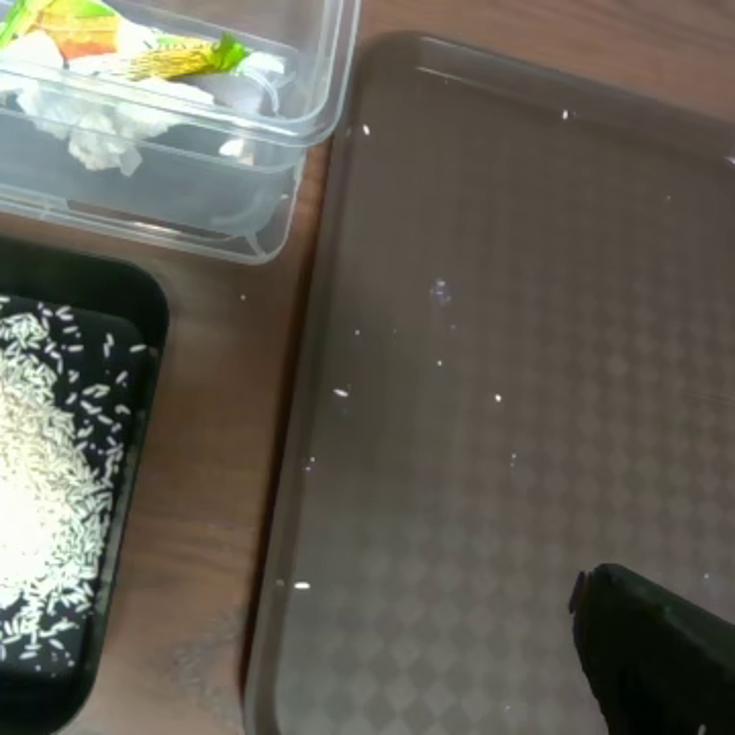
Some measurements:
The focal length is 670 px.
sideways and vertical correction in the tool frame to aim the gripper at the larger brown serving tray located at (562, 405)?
You'd move 153mm to the right and 98mm down.

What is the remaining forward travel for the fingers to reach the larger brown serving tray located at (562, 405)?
233mm along the approach axis.

